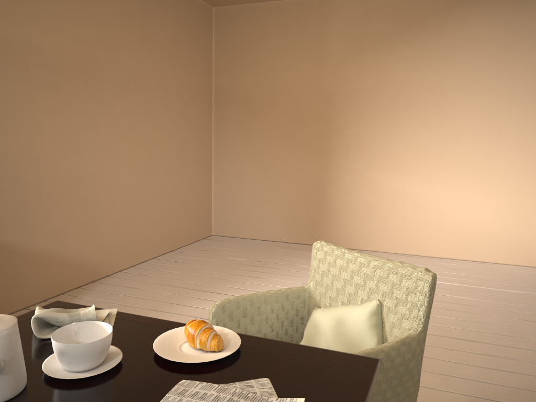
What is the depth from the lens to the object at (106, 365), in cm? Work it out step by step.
Opposite edges: (42, 369), (121, 358)
Real size across the line of sight ≈ 16.6 cm
Size in pixels = √((121 − 42)² + (369 − 358)²) = 80 px
Focal length ≈ 460 px
Depth = focal length × real size ÷ size in pixels = 460 × 16.6 ÷ 80 = 95.5 cm
